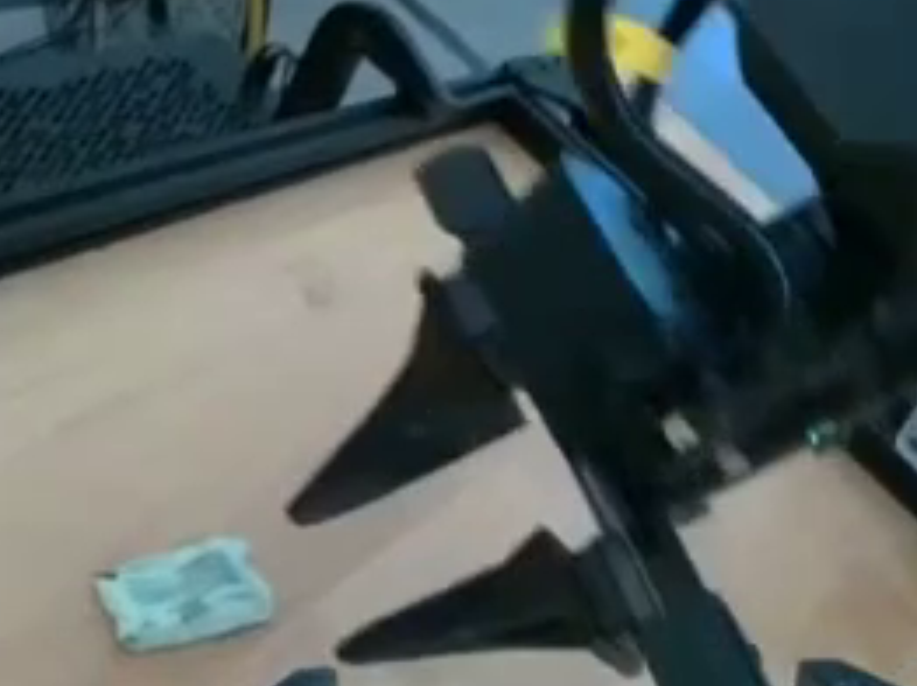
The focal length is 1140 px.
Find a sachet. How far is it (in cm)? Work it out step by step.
Position in the image: (187, 593)
Opposite edges: (110, 618), (262, 575)
Size in the image = sqrt((262 - 110)^2 + (618 - 575)^2) = 158 px
Actual size ≈ 5.2 cm
Depth = focal length * actual size / size in the image = 1140 * 5.2 / 158 = 37.5 cm
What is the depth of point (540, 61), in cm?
66.6
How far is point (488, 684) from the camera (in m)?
0.396
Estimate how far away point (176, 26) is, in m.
1.844
